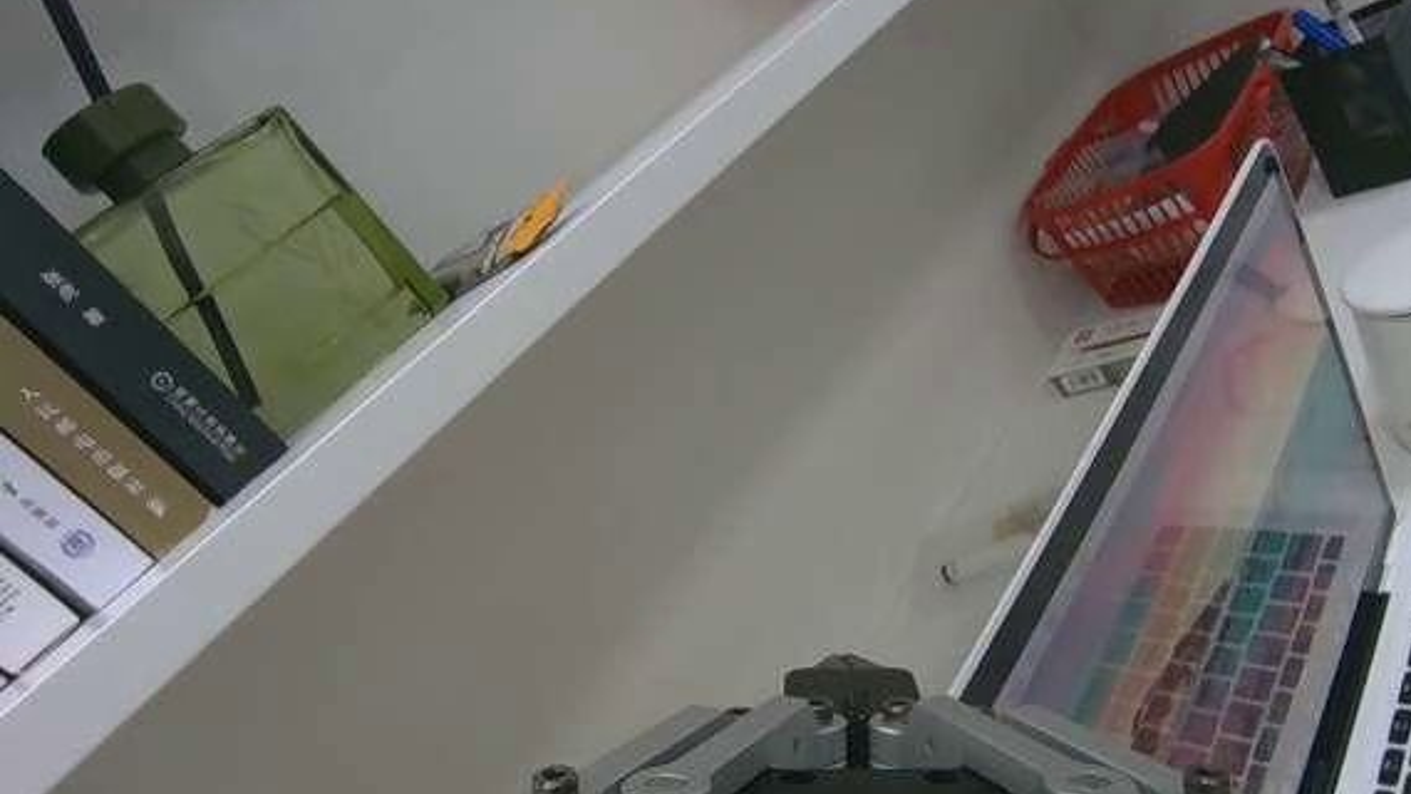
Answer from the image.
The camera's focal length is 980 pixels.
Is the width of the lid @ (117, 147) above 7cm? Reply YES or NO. NO
